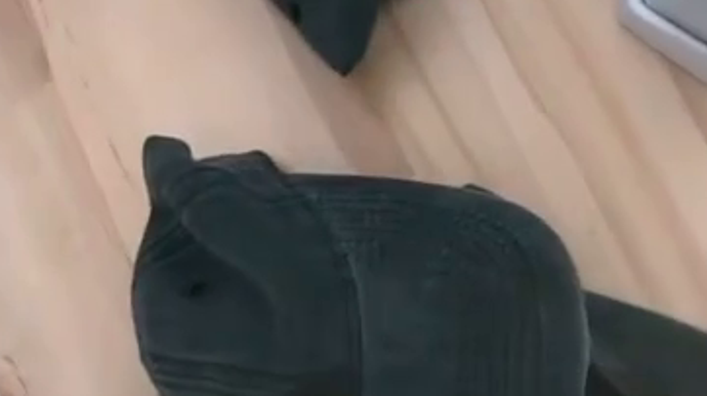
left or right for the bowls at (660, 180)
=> No bowls in view.
